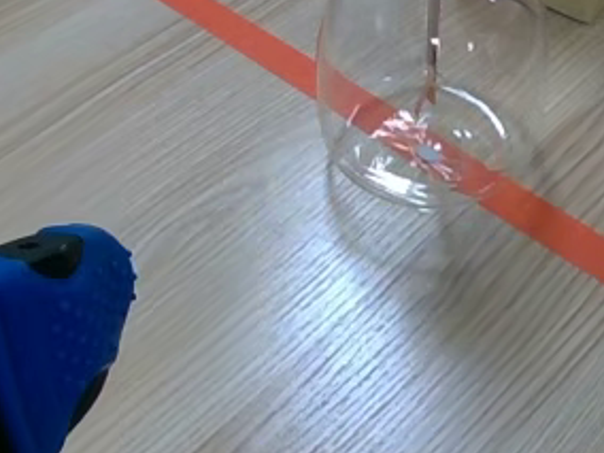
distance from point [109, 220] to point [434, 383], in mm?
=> Close to 155mm.
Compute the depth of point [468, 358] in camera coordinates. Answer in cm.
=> About 30.2cm from the camera.
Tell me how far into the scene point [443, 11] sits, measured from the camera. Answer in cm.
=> About 29.1cm from the camera.
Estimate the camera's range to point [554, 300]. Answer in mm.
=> That's 313mm.
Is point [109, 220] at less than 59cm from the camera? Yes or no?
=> yes
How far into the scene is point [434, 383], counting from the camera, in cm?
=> It's about 29.7cm away.
